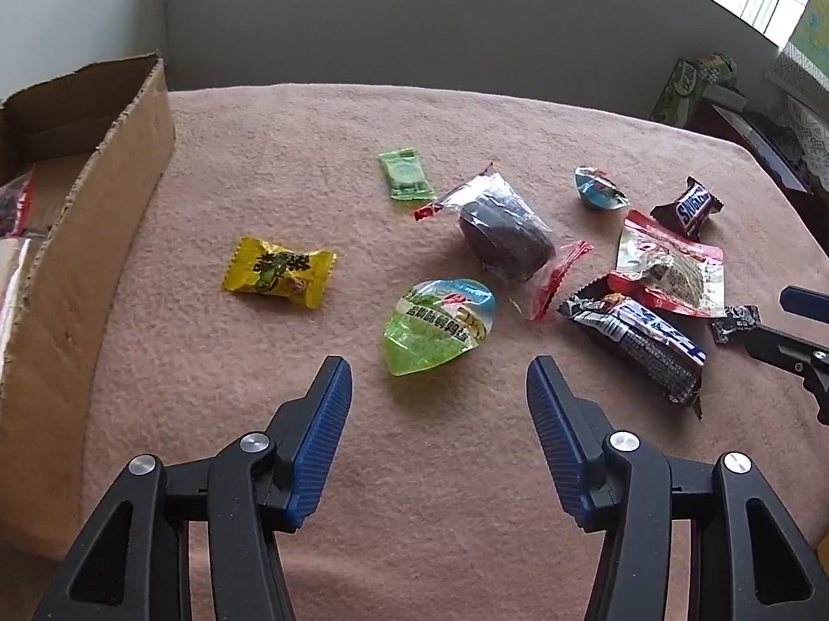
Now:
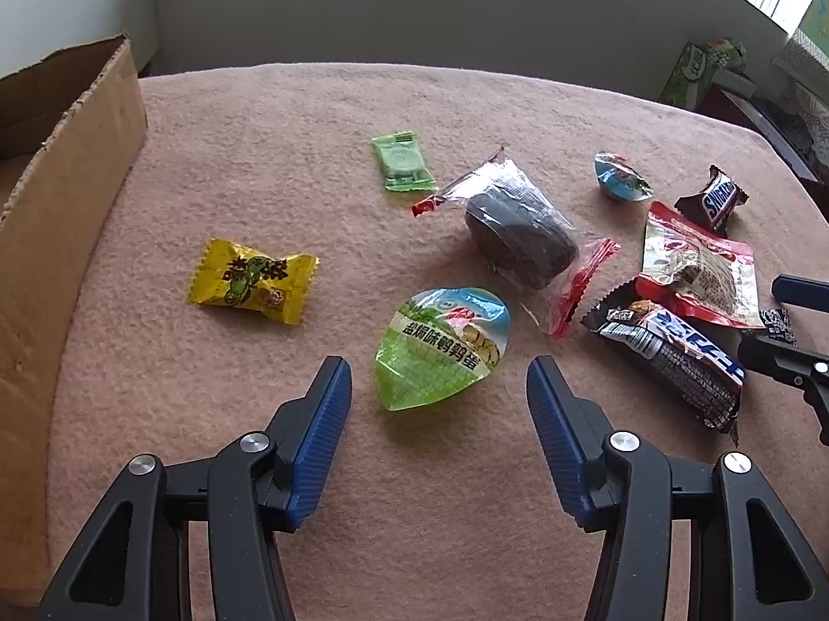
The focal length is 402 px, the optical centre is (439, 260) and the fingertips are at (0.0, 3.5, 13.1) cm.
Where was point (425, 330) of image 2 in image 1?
[425, 311]
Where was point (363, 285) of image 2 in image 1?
[373, 277]
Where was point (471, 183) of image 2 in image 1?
[464, 193]
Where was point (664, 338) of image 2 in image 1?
[630, 324]
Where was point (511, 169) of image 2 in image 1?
[499, 181]
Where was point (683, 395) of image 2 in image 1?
[648, 373]
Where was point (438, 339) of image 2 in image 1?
[435, 318]
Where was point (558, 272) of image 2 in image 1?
[538, 268]
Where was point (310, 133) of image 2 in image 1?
[324, 148]
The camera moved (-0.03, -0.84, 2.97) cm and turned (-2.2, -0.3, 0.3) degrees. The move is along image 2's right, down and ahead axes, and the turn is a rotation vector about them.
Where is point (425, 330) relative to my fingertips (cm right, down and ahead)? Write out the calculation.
Match in image 1: (425, 311)
Lens distortion: small
With the camera's turn undone = (425, 311) rotated by (2.2, 0.3, -0.3) degrees = (427, 295)
Shift in y = 295 - 330 = -35 px
Pixels from centre = 295 - 260 = 35 px
Depth = (focal length · move down - pixels from centre · move ahead) / shift = (402 · (-0.84) - 35 · 2.97) / (-35) = (-337.68 - 103.95) / (-35) = -441.63 / (-35) = 12.6 cm
Right of the camera = (x - centre x) · depth / focal length = (425 - 439) · 12.6 / 402 = -0.4 cm
Down from the camera = (y - centre y) · depth / focal length = (330 - 260) · 12.6 / 402 = 2.2 cm
From the fingertips = (right, down, depth) - fingertips = (-0.4, 2.2, 12.6) - (0.0, 3.5, 13.1) = (-0.4, -1.3, -0.5) cm
Between the fingers? maybe
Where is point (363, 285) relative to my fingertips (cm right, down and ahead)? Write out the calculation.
Match in image 1: (373, 277)
Lens distortion: small
With the camera's turn undone = (373, 277) rotated by (2.2, 0.3, -0.3) degrees = (375, 262)
Shift in y = 262 - 285 = -23 px
Pixels from centre = 262 - 260 = 2 px
Depth = (focal length · move down - pixels from centre · move ahead) / shift = (402 · (-0.84) - 2 · 2.97) / (-23) = (-337.68 - 5.94) / (-23) = -343.62 / (-23) = 14.9 cm
Right of the camera = (x - centre x) · depth / focal length = (363 - 439) · 14.9 / 402 = -2.8 cm
Down from the camera = (y - centre y) · depth / focal length = (285 - 260) · 14.9 / 402 = 0.9 cm
From the fingertips = (right, down, depth) - fingertips = (-2.8, 0.9, 14.9) - (0.0, 3.5, 13.1) = (-2.8, -2.6, 1.8) cm
Between the fingers? no
